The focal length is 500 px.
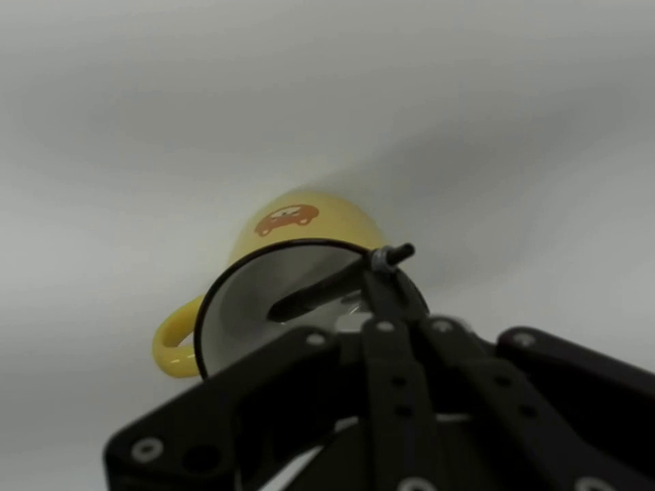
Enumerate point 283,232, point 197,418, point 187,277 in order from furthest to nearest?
point 187,277, point 283,232, point 197,418

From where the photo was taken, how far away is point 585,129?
24.9cm

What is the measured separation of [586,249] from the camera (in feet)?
0.928

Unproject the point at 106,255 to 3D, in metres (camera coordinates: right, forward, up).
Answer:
(-0.127, 0.281, -0.006)

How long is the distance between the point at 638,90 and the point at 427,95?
0.096m

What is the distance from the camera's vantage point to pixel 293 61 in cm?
23.0

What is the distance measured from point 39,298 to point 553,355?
0.949ft

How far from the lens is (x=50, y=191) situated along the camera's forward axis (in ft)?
0.855

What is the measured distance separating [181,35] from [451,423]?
201mm

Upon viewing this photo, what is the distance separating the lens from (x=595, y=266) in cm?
28.9

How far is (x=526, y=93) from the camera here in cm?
23.9

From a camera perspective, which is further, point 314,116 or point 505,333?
point 314,116

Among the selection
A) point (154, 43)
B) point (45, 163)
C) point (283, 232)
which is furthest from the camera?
point (45, 163)

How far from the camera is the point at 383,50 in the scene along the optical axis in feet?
0.748

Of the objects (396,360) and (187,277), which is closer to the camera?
(396,360)

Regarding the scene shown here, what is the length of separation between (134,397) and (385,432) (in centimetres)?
30.4

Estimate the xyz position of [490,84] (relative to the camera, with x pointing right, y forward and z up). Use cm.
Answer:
(7.5, 23.7, 7.4)

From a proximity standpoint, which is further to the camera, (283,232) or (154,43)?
(154,43)

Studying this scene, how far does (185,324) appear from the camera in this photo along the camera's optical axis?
0.262m

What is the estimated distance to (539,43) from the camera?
0.228 meters

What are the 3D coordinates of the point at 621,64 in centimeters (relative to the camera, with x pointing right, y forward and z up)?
(13.1, 23.4, 8.1)

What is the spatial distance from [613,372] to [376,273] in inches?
2.89

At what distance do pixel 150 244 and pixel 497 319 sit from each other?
20.9 cm
